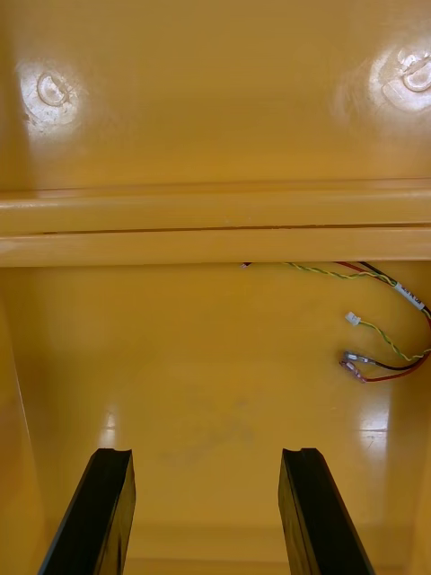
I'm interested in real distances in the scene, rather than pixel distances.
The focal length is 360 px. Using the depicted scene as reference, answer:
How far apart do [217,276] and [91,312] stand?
0.294 ft

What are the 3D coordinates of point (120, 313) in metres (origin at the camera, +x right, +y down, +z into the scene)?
(-0.059, 0.018, 0.240)

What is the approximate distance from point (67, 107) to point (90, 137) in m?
0.021

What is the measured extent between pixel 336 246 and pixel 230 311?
3.77 inches

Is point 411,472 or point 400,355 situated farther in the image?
point 411,472

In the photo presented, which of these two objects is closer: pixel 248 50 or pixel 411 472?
pixel 248 50

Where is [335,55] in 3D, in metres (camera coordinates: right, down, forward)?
(0.071, -0.128, 0.194)

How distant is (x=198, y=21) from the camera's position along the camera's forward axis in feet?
0.628

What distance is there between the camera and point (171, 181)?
0.215m

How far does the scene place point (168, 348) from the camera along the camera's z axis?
24.6cm

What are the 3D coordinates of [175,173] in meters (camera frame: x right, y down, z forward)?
(-0.019, -0.069, 0.214)

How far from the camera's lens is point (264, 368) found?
24.7cm

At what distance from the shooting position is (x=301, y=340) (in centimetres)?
24.0

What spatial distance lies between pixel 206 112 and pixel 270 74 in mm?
41

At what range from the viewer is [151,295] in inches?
9.29

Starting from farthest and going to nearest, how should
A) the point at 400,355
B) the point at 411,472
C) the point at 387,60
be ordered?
the point at 411,472
the point at 400,355
the point at 387,60

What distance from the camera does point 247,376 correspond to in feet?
0.819

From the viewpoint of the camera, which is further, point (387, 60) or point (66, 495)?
point (66, 495)

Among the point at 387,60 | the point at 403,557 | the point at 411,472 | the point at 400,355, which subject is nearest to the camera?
the point at 387,60

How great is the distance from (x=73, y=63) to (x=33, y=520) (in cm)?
33.1

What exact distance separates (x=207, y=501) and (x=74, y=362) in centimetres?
15.4

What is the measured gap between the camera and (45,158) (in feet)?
0.706

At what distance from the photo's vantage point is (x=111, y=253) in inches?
6.43
